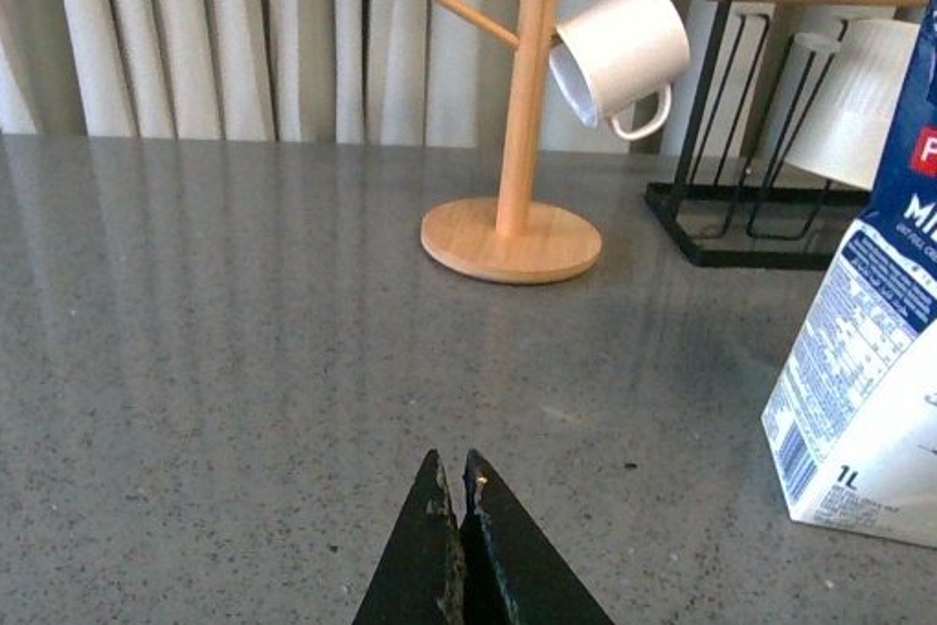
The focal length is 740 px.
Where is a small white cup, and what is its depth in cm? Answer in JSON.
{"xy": [621, 48], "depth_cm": 44.0}
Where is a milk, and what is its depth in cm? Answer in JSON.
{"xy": [886, 353], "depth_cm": 26.4}
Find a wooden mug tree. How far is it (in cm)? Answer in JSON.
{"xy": [519, 96], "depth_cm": 46.8}
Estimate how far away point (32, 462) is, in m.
0.319
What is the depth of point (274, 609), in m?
0.257
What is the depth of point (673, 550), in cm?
28.8
